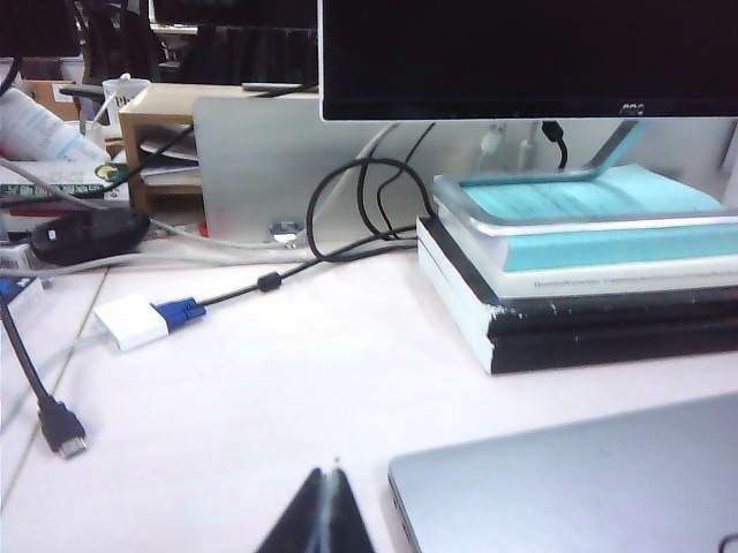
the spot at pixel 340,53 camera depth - 36.7 cm
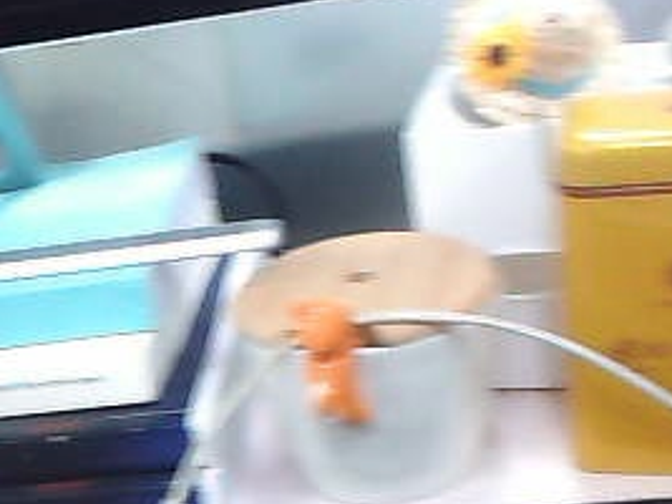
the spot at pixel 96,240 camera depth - 46.8 cm
